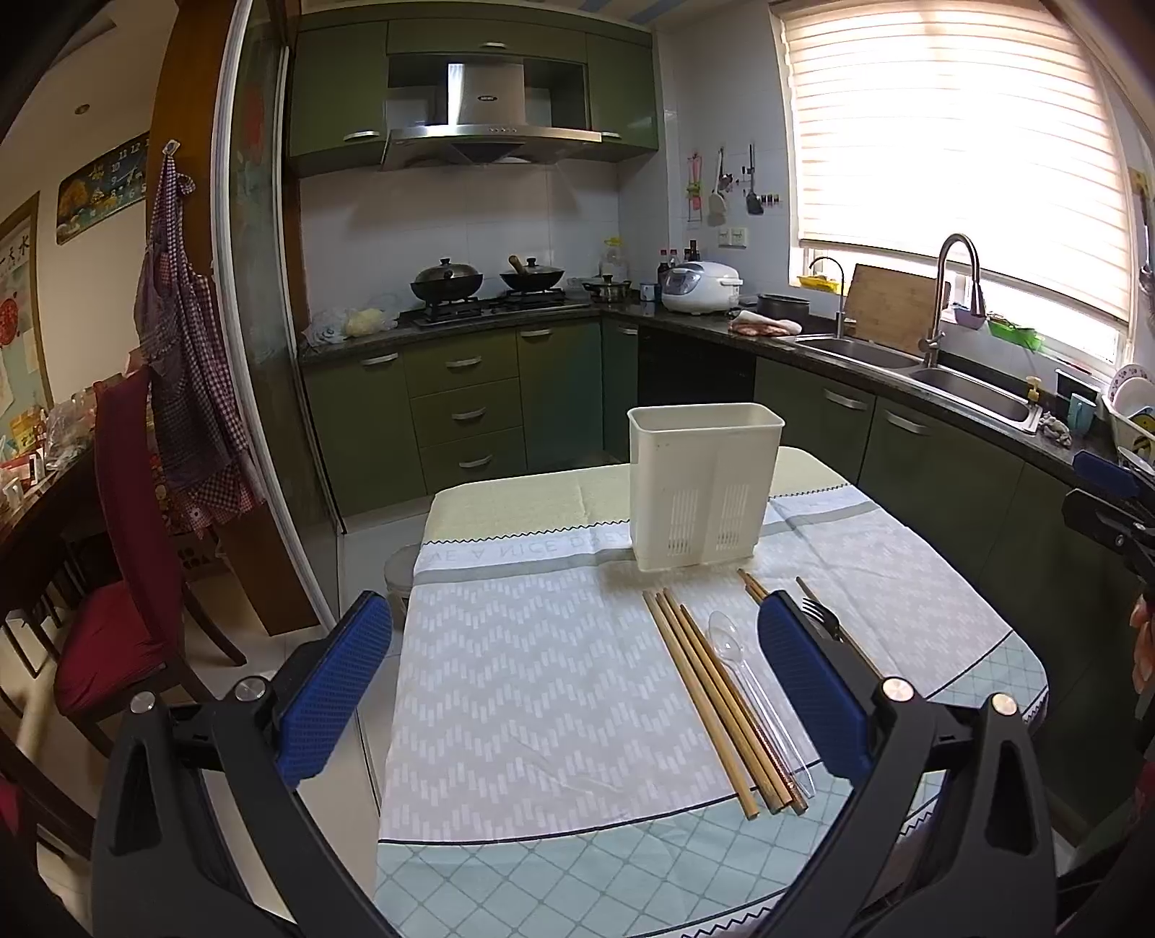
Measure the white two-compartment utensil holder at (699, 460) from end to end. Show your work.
True size ≈ 16.4 cm
Opposite edges: (705, 404), (708, 562)
Apparent size = sqrt((708 - 705)^2 + (562 - 404)^2) = 158 px
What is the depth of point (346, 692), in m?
0.082
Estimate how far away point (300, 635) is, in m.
1.239
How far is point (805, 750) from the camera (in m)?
0.246
